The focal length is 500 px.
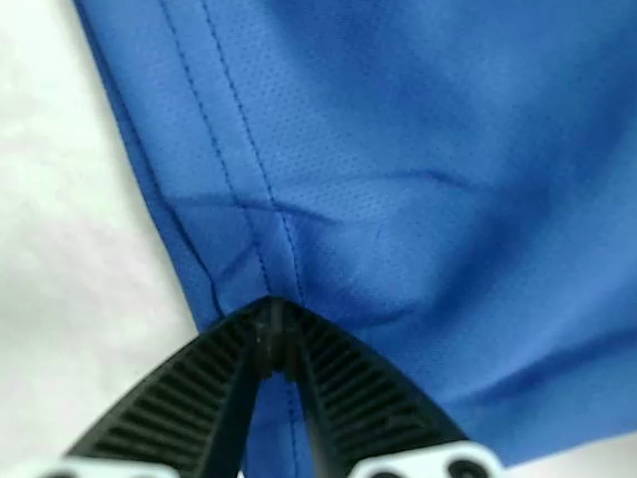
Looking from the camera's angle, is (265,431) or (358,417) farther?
(265,431)

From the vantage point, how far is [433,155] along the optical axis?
0.116 m

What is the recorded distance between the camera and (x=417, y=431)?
8.3 cm

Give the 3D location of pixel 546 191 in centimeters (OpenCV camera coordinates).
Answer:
(5.3, -1.1, 11.8)

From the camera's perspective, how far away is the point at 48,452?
0.138 metres

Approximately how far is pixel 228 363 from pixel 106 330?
0.146 ft

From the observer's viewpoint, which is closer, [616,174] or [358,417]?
[358,417]

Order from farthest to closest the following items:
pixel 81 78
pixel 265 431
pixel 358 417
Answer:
pixel 265 431, pixel 81 78, pixel 358 417

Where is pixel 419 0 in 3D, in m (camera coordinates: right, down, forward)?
(0.021, -0.049, 0.105)

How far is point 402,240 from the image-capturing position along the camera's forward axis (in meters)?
0.120

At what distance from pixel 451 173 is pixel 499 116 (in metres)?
0.016

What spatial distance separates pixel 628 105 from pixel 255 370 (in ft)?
0.329

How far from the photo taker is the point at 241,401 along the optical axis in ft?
0.321

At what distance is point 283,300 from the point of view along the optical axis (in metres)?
0.119

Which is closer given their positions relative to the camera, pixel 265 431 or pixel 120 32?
pixel 120 32

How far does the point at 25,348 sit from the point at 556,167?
13.8 centimetres

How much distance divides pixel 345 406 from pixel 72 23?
9.6cm

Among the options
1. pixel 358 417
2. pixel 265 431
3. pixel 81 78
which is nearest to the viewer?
pixel 358 417

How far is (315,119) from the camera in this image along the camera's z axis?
111 millimetres

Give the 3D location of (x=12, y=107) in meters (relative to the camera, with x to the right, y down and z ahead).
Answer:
(-0.068, -0.029, 0.111)

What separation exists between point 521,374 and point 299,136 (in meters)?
0.082

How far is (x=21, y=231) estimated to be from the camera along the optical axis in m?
0.119

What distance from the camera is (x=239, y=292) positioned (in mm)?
120
